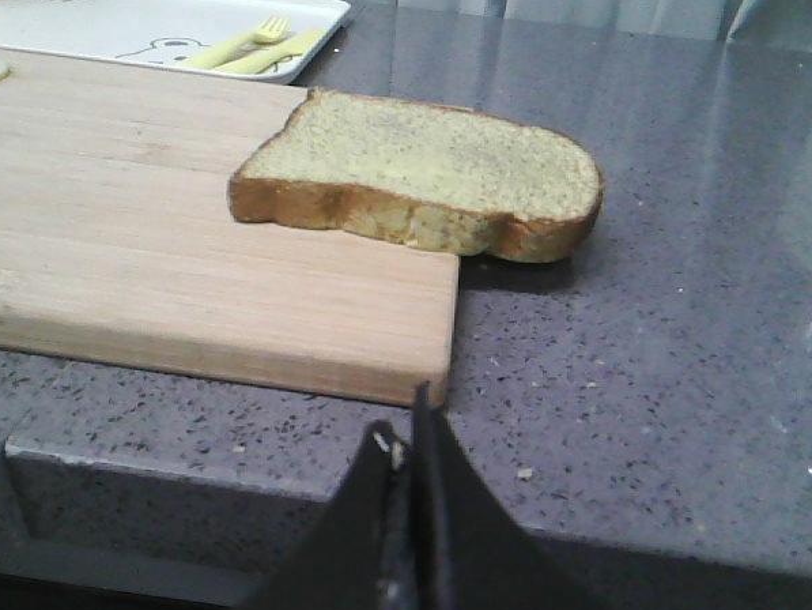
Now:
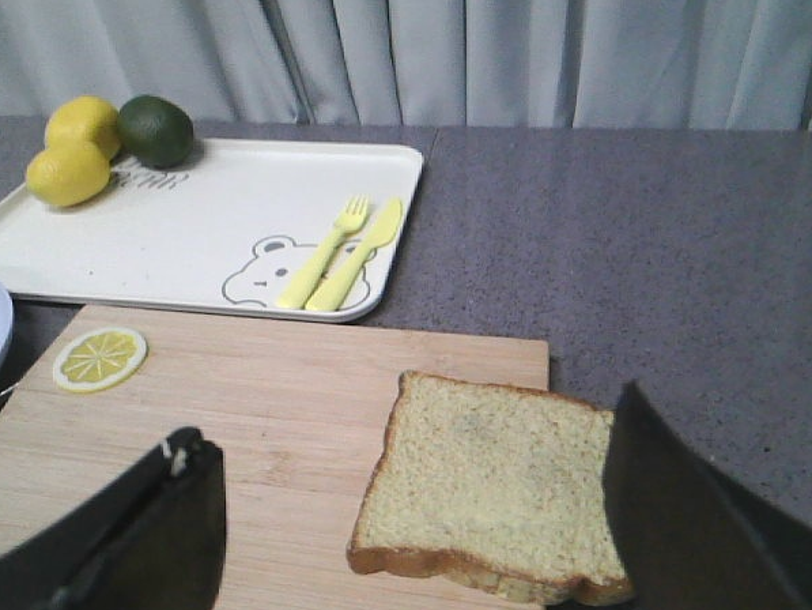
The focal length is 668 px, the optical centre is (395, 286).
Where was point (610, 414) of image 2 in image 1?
[538, 129]
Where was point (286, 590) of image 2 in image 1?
[146, 226]
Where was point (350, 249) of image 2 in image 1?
[261, 51]
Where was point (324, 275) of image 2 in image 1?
[230, 61]
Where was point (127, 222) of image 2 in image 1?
[8, 17]
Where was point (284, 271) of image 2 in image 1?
[185, 57]
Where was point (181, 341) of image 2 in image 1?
[52, 71]
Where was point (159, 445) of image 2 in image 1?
on the gripper
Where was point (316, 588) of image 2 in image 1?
[185, 228]
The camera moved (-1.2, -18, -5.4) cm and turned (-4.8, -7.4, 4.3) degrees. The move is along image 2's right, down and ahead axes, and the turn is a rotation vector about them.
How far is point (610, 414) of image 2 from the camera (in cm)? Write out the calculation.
In image 1: (538, 129)
Lens distortion: small
Without the rotation = (538, 129) rotated by (4.8, 7.4, -4.3) degrees = (621, 47)
Shift in y = 47 - 414 = -367 px
Pixels from centre = 47 - 286 = -239 px
Depth = (focal length × move down - pixels from centre × move ahead) / shift = (668 × (-18) - (-239) × (-5.4)) / (-367) = (-12024 - 1290.6) / (-367) = -13314.6 / (-367) = 36.3 cm
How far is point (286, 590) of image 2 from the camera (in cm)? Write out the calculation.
In image 1: (146, 226)
Lens distortion: small
Without the rotation = (146, 226) rotated by (4.8, 7.4, -4.3) degrees = (233, 188)
Shift in y = 188 - 590 = -402 px
Pixels from centre = 188 - 286 = -98 px
Depth = (focal length × move down - pixels from centre × move ahead) / shift = (668 × (-18) - (-98) × (-5.4)) / (-402) = (-12024 - 529.2) / (-402) = -12553.2 / (-402) = 31.2 cm
